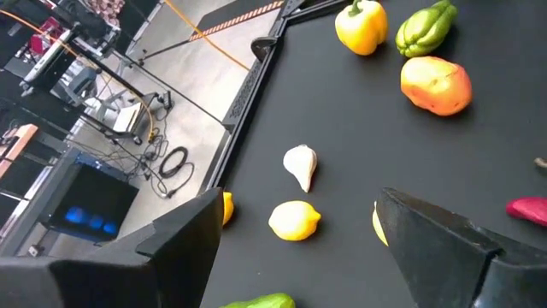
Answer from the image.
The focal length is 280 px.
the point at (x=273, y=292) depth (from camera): 36.3 centimetres.
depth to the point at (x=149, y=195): 224.9 centimetres.
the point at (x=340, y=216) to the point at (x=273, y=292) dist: 13.3 centimetres.
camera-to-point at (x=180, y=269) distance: 7.2 centimetres.
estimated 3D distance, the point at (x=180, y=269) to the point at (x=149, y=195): 241.4 centimetres.
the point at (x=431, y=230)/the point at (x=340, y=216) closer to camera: The point at (x=431, y=230).
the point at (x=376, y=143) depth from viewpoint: 39.3 centimetres.
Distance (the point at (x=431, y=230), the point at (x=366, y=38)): 43.9 centimetres.
